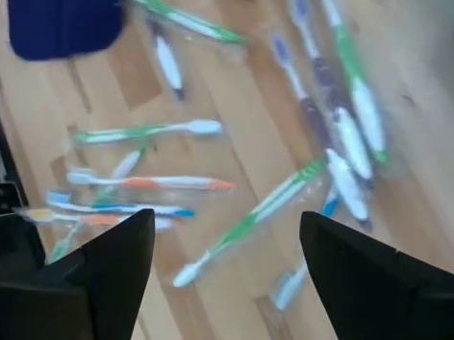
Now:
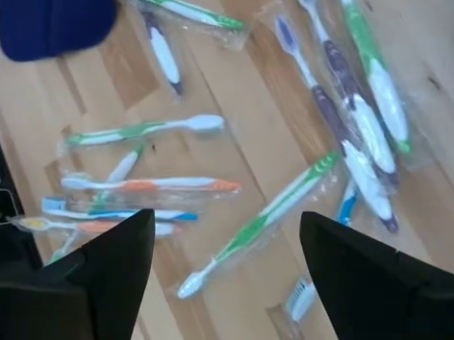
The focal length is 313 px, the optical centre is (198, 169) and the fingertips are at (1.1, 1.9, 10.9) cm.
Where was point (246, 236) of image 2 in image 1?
[239, 231]
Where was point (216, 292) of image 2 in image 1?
[210, 282]
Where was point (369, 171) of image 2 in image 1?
[350, 177]
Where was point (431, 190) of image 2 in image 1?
[403, 196]
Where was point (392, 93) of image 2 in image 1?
[372, 108]
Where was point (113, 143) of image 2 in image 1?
[117, 142]
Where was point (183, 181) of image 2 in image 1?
[182, 179]
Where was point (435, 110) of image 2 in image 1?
[409, 125]
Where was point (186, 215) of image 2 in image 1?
[183, 211]
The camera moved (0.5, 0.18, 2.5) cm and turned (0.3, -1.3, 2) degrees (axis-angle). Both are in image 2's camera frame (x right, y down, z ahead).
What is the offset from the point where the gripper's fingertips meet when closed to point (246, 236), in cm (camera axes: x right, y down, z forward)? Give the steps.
Match in image 1: (239, 231)
Lens distortion: small
Corrected for the turn = (239, 231) rotated by (-0.3, 1.3, -2) degrees = (248, 231)
Shift in y = 231 - 236 = -5 px, too small to triangulate
Depth by eye ~ 26.7 cm
Right of the camera = (x - centre x) * depth / focal length = (246 - 198) * 26.7 / 313 = 4.1 cm
Down from the camera = (y - centre y) * depth / focal length = (236 - 169) * 26.7 / 313 = 5.7 cm
From the fingertips = (right, down, depth) - fingertips = (4.1, 5.7, 26.7) - (1.1, 1.9, 10.9) = (3.0, 3.8, 15.8) cm
Would closing now pinch that exact spot? no
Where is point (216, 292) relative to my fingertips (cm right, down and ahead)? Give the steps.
Match in image 1: (210, 282)
Lens distortion: small
Corrected for the turn = (210, 282) rotated by (-0.3, 1.3, -2) degrees = (221, 283)
Shift in y = 283 - 292 = -9 px, too small to triangulate
Depth by eye ~ 28.3 cm
Right of the camera = (x - centre x) * depth / focal length = (216 - 198) * 28.3 / 313 = 1.6 cm
Down from the camera = (y - centre y) * depth / focal length = (292 - 169) * 28.3 / 313 = 11.1 cm
From the fingertips = (right, down, depth) - fingertips = (1.6, 11.1, 28.3) - (1.1, 1.9, 10.9) = (0.5, 9.2, 17.4) cm
Would closing now pinch that exact spot? no
